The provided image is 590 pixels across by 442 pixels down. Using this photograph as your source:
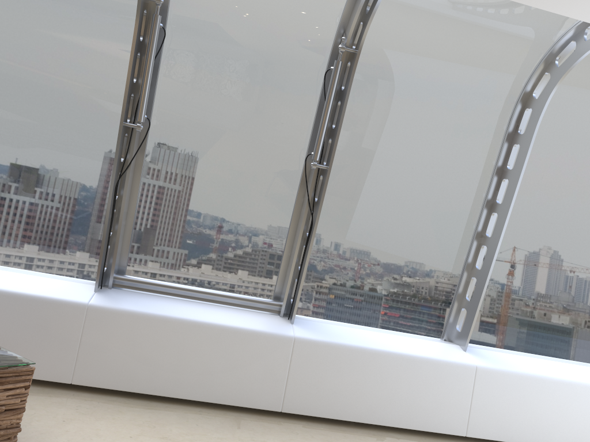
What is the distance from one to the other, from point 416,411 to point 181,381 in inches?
73.3

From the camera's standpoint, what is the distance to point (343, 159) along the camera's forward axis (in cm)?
419

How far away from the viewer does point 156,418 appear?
342 centimetres

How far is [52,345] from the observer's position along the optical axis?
3.63 m

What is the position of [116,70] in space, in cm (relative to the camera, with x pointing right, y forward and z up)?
(-134, 383, 113)

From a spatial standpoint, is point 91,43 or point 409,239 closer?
point 91,43

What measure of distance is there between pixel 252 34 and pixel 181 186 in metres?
1.30

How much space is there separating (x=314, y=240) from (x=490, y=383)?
1.86 meters

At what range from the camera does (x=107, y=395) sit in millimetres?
3701

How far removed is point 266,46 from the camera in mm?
3899

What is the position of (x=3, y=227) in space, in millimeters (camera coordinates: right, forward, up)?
(-2282, 4004, -52)

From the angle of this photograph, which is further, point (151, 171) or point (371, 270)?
point (371, 270)

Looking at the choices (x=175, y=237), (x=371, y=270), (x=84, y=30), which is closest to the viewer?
(x=84, y=30)

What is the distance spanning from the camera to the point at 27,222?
402 cm

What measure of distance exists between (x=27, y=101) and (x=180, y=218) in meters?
1.42

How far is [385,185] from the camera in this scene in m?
4.28

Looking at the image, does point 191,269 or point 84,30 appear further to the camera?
point 191,269

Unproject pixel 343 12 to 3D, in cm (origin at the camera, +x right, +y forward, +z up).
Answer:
(36, 373, 152)

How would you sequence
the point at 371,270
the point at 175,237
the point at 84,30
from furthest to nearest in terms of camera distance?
the point at 371,270, the point at 175,237, the point at 84,30

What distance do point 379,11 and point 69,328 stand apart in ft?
10.5

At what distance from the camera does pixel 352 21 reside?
11.9 ft

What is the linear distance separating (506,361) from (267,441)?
226 centimetres

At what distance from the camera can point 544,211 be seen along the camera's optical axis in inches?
178
